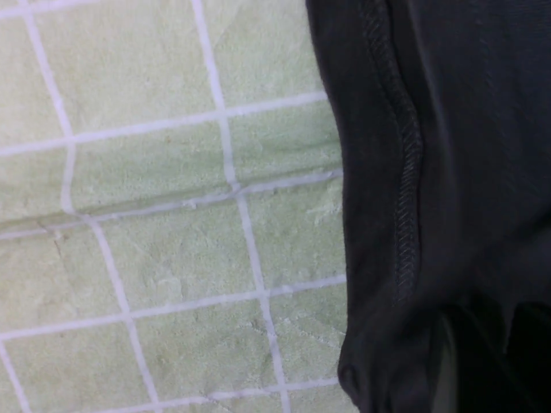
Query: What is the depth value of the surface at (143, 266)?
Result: 180mm
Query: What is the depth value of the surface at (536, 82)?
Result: 150mm
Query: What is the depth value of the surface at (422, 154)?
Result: 158mm
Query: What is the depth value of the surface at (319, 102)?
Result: 162mm
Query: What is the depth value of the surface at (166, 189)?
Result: 165mm
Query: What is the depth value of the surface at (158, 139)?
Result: 165mm
